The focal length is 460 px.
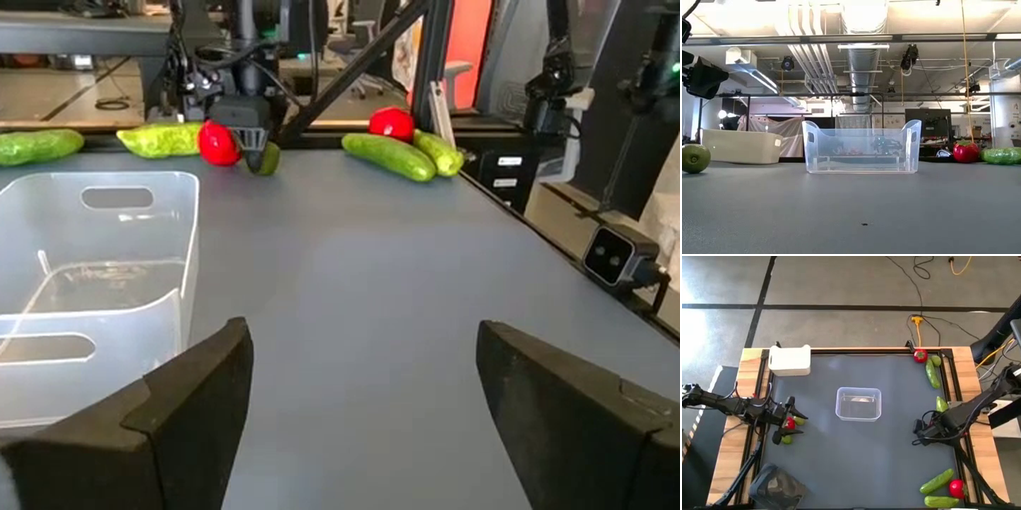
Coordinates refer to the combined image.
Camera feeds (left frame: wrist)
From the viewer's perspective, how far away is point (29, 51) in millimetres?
899

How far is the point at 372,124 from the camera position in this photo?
722 millimetres

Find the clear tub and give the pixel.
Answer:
[51,285]

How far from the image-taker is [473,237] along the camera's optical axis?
1.619ft

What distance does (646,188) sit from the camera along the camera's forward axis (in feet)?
8.958

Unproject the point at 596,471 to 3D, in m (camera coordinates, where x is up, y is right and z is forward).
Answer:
(-0.031, 0.037, 0.067)

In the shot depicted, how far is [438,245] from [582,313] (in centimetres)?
14.5

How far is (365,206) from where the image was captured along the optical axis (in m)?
0.546

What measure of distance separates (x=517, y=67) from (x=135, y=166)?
7.127 ft

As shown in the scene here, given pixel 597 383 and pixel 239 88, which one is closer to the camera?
pixel 597 383

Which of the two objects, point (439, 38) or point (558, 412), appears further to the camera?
point (439, 38)

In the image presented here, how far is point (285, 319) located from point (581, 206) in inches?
130.80

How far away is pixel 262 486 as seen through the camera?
0.759 ft

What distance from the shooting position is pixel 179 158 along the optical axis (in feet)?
2.123

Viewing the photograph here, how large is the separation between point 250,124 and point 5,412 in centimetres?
37.9

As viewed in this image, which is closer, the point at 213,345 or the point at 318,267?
the point at 213,345

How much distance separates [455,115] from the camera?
0.918 metres

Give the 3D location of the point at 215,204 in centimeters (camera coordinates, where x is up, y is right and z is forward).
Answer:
(5.7, -14.2, 51.8)
